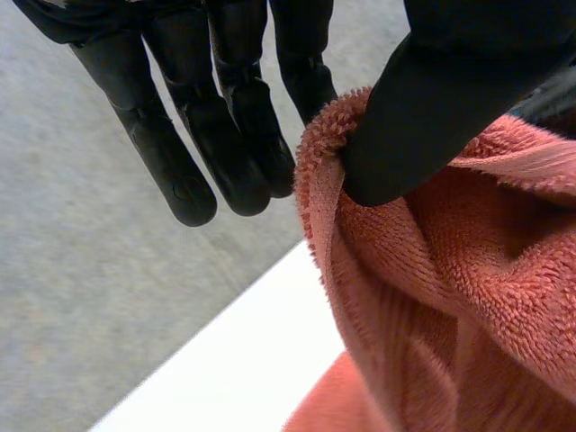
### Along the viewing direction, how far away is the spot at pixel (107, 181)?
About 60.7 centimetres.

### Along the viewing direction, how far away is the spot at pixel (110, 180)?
About 61.0 centimetres.

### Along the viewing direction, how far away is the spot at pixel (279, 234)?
About 75.3 centimetres.

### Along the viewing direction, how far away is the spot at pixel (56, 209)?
About 57.1 centimetres.

